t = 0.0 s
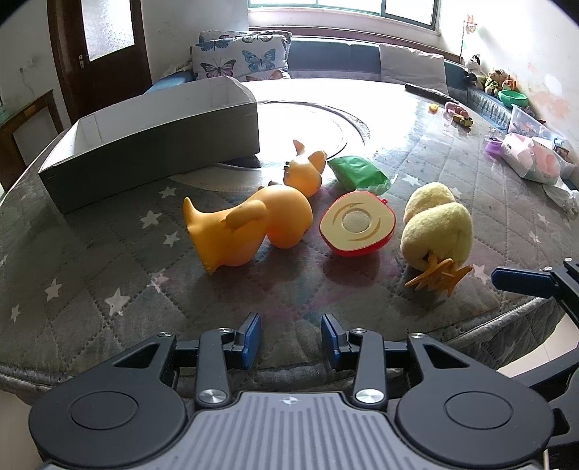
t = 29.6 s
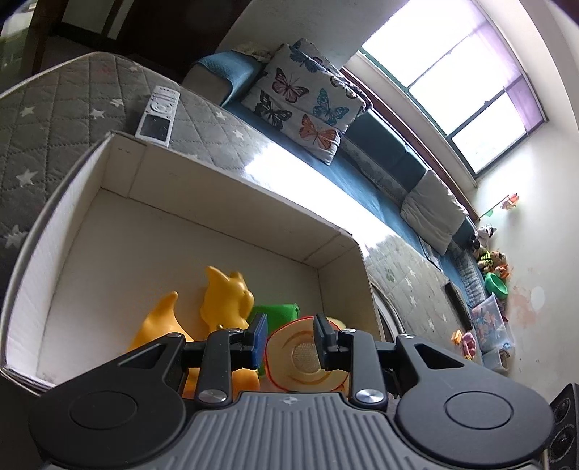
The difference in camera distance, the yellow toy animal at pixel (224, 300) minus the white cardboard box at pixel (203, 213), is -5.2 cm.
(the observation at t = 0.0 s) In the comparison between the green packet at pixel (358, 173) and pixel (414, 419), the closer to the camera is pixel (414, 419).
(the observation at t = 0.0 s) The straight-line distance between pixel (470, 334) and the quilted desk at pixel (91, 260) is 33.5 cm.
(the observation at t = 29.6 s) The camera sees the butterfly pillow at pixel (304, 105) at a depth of 131.1 cm.
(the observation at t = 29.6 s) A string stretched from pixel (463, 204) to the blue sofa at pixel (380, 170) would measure 118.2 cm.
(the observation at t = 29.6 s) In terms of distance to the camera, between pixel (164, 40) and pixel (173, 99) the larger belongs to pixel (164, 40).
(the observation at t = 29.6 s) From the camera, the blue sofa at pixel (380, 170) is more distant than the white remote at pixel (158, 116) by 150.3 cm.
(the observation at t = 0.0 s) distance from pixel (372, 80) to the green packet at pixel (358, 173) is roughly 198.3 cm
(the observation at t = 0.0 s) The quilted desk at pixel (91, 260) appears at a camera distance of 20.7 cm.
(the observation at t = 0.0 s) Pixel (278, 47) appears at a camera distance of 131.6 cm.
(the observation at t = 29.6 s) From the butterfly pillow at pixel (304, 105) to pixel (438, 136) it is 165.3 cm.
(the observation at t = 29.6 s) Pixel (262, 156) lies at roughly 42.1 cm from the camera.
